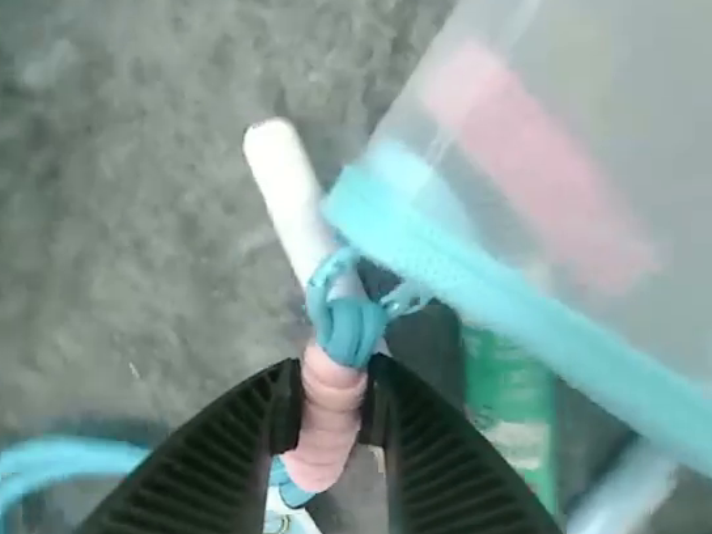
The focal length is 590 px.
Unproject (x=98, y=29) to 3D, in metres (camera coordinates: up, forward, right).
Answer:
(0.048, 0.123, -0.052)

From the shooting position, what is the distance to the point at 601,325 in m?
0.139

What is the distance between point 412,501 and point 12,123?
112 millimetres

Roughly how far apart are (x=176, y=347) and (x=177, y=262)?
2.1 cm

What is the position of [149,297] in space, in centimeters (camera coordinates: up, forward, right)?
(-0.7, 13.9, -4.8)

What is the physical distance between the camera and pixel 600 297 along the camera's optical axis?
137mm

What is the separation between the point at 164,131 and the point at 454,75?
0.206ft

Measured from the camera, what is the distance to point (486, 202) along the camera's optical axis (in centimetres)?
13.1

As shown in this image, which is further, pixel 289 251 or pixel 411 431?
pixel 289 251

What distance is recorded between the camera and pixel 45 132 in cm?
12.9

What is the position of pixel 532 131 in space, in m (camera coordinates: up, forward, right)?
(0.029, 0.127, 0.038)

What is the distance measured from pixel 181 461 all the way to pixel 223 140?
0.221 ft

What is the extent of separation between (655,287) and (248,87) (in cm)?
10.2

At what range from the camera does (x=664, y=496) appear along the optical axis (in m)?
0.151

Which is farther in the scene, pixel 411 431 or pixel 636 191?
pixel 636 191

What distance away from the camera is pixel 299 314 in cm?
14.0

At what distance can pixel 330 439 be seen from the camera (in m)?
0.130

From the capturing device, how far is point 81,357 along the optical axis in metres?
0.144

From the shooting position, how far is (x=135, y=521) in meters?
0.083

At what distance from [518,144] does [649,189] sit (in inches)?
1.23
